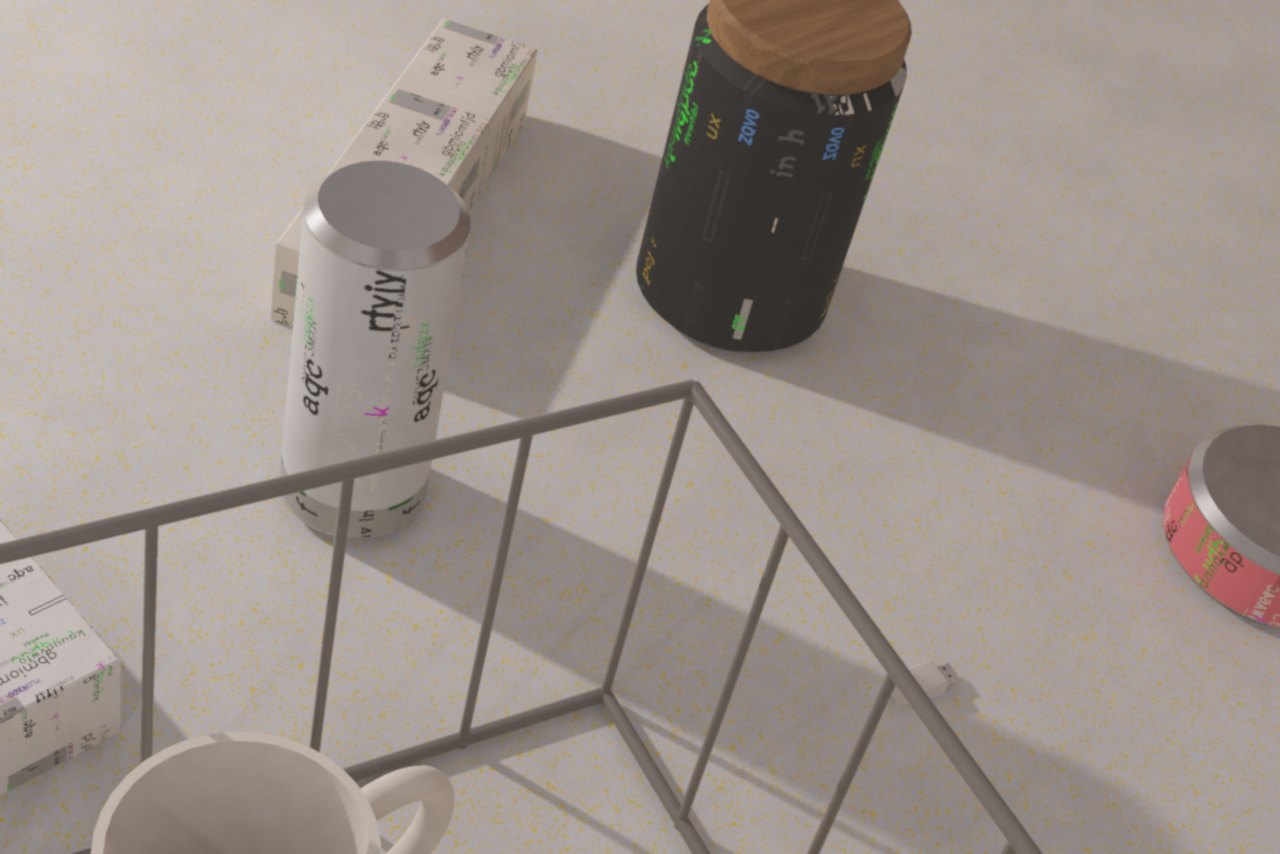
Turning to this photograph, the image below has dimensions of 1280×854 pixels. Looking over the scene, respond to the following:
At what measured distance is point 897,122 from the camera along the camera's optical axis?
3.116ft

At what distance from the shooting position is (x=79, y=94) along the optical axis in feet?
2.771

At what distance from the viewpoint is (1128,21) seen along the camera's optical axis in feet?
3.487

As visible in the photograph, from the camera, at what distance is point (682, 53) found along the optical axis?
0.957 meters

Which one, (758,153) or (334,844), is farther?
(758,153)

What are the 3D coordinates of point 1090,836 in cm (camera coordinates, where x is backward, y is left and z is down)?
(-66.2, -15.3, 13.9)

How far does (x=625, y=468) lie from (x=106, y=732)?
8.83 inches

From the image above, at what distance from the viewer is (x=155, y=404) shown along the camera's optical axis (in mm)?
723

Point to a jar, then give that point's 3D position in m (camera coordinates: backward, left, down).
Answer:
(769, 165), at (-0.733, -0.049, -0.098)

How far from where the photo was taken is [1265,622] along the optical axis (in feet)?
2.442

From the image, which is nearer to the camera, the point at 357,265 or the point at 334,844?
the point at 334,844

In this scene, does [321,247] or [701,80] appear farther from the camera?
[701,80]

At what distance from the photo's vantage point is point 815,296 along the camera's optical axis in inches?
31.13

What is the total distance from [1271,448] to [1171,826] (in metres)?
0.176

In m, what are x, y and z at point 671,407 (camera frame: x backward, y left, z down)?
(-0.775, -0.013, -0.008)

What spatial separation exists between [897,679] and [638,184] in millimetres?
420

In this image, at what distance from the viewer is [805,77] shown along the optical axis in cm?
70.9

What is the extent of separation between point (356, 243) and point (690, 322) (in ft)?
0.722
